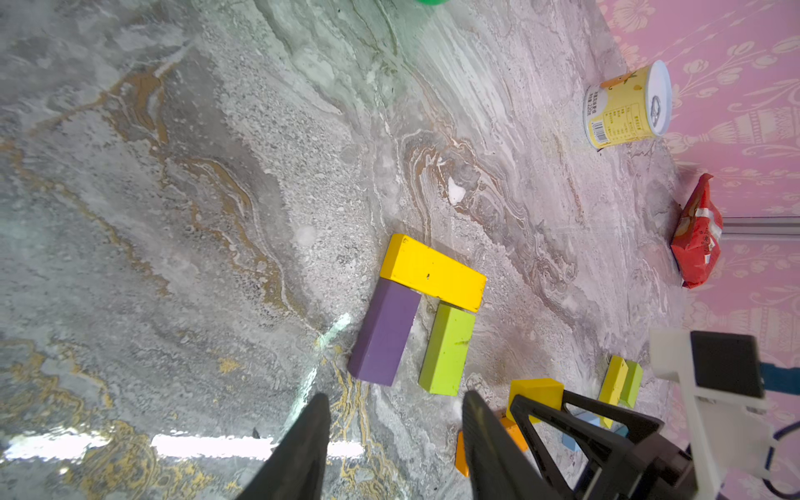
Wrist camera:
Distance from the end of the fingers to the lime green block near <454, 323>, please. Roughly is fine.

Something like 13 centimetres.

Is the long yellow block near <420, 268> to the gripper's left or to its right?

Going by the photo, right.

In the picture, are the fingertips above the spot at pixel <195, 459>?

Yes.

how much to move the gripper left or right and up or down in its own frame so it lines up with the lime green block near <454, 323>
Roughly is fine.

You'd move 4 centimetres right and 6 centimetres down.

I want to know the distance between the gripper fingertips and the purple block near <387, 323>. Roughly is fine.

Something like 9 centimetres.

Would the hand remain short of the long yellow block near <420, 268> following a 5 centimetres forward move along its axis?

yes

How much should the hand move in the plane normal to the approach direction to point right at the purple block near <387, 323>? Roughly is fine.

Shift 1 centimetre left and 4 centimetres down.

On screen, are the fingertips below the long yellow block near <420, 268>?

Yes.

